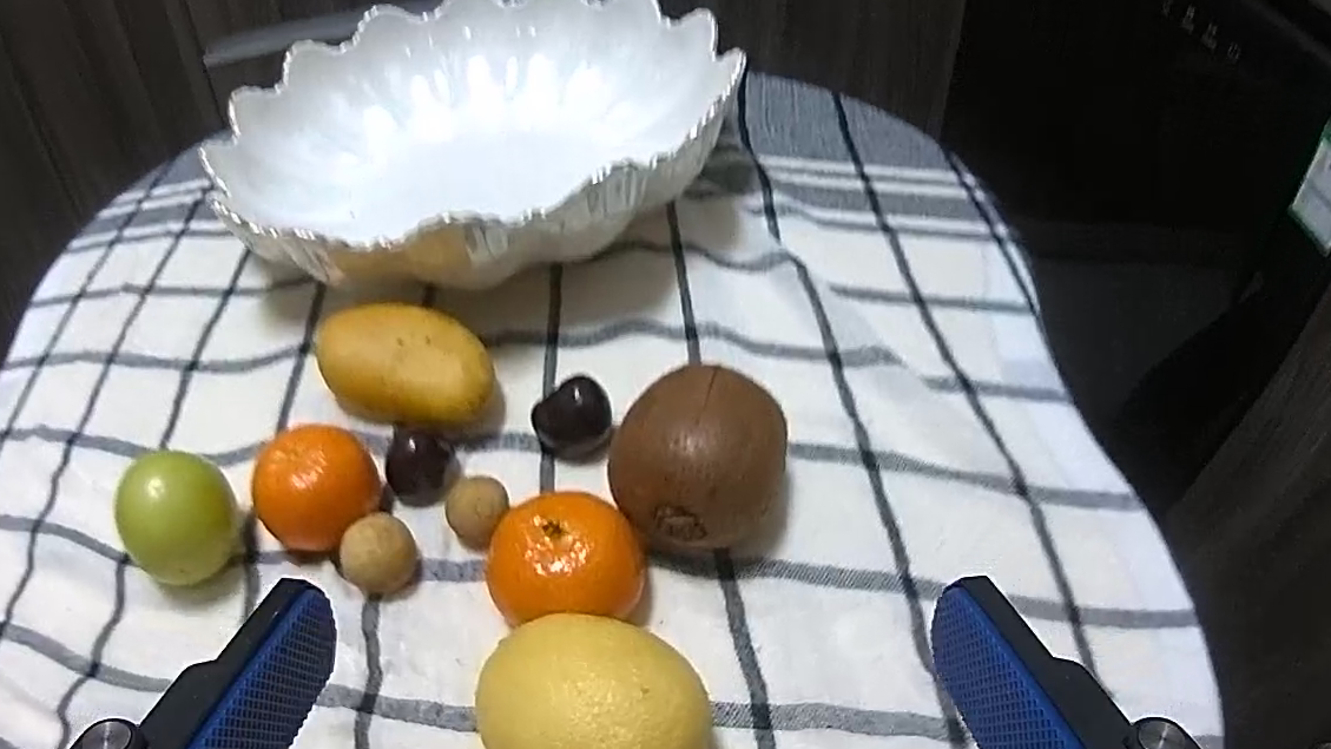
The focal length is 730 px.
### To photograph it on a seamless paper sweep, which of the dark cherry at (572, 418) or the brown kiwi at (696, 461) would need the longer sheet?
the brown kiwi

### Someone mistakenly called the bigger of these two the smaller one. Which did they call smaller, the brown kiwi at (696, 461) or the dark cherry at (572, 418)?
the brown kiwi

